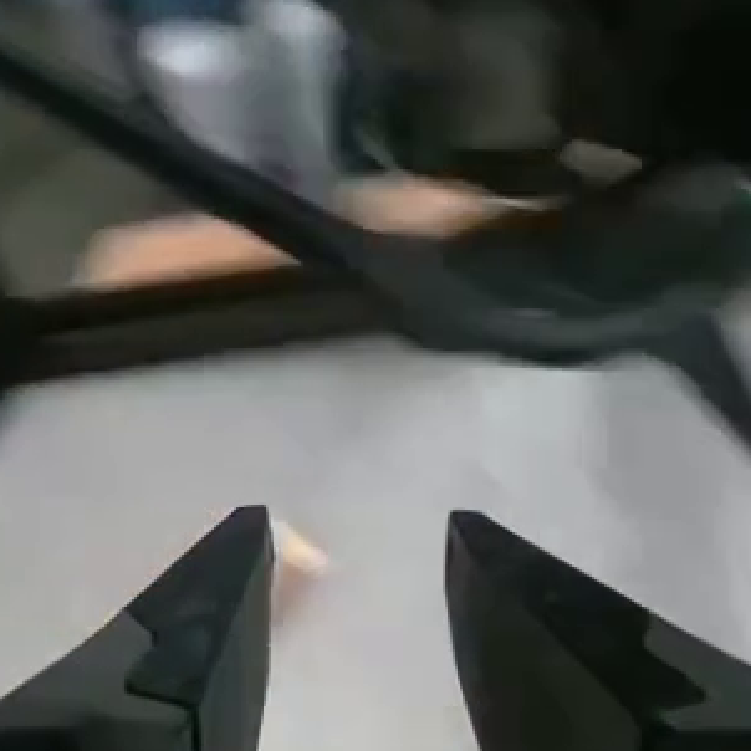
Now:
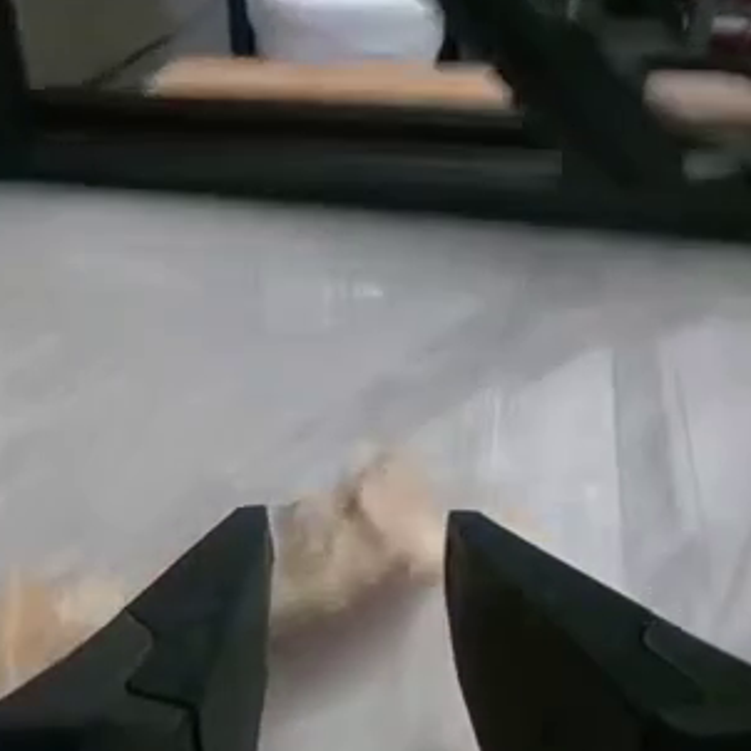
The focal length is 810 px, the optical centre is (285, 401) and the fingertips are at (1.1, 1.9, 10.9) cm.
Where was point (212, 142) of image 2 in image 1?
[165, 317]
